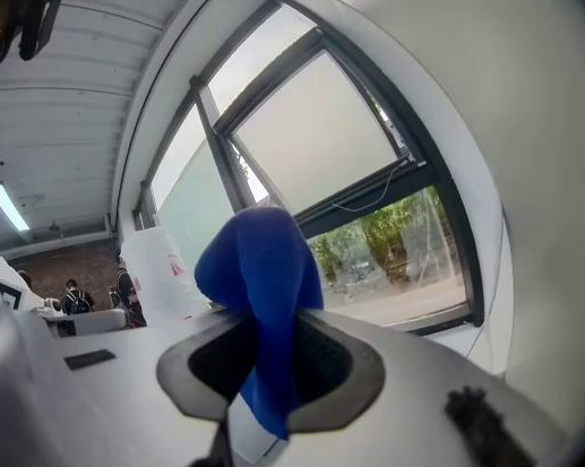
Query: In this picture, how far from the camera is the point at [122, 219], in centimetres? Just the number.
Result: 209.0
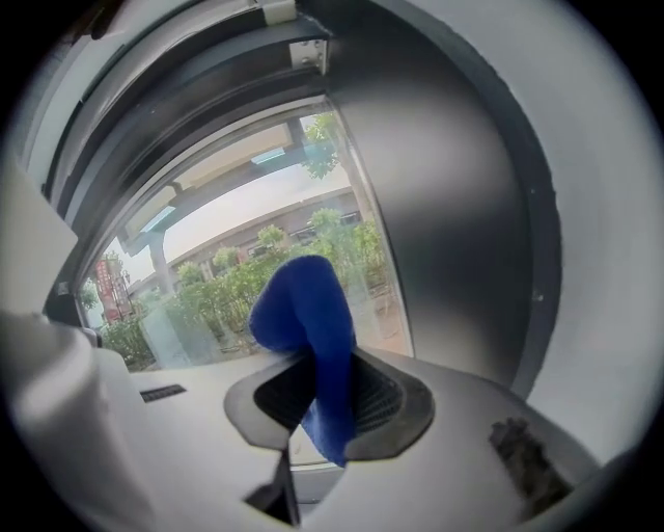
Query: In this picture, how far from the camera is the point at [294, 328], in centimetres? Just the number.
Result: 10.1
